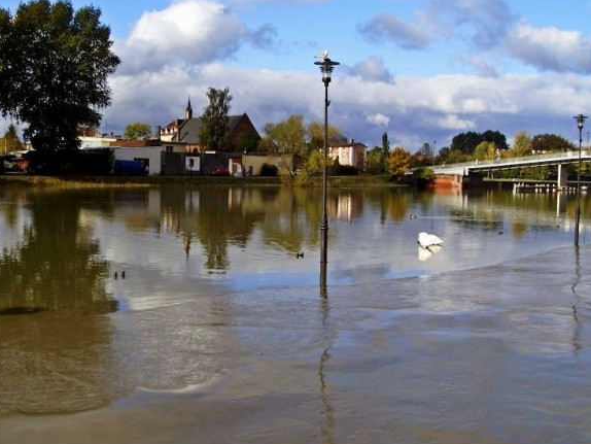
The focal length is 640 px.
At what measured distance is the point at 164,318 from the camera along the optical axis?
12.3 metres

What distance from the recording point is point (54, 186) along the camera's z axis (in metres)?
65.2

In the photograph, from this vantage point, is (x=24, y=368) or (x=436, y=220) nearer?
(x=24, y=368)

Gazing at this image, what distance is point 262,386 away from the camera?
27.7ft

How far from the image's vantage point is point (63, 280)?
16.4 meters

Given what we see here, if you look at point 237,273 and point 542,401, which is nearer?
point 542,401

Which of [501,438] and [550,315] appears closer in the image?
[501,438]

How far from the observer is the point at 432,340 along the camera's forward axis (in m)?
10.9

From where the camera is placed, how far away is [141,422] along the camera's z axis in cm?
722

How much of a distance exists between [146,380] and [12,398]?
1.64 m

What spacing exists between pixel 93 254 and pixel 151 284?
5.73 m

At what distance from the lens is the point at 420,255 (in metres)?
23.7

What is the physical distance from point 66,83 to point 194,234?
4506cm

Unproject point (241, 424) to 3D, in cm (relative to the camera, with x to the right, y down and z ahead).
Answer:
(-61, 228, 717)

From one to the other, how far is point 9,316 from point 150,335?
10.7 ft

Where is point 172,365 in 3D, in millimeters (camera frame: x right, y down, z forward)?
(-1790, 2083, 9321)

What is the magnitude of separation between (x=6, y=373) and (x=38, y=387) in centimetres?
83

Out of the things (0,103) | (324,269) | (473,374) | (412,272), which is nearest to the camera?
(473,374)

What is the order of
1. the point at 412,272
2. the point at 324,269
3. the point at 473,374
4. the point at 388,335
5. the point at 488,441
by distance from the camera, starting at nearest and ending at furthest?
the point at 488,441 → the point at 473,374 → the point at 388,335 → the point at 324,269 → the point at 412,272

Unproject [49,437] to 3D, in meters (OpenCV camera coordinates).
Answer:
(-2.61, 2.29, 6.82)

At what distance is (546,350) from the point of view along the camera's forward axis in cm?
1029

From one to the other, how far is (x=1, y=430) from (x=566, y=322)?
9.99m

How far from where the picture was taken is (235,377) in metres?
8.80
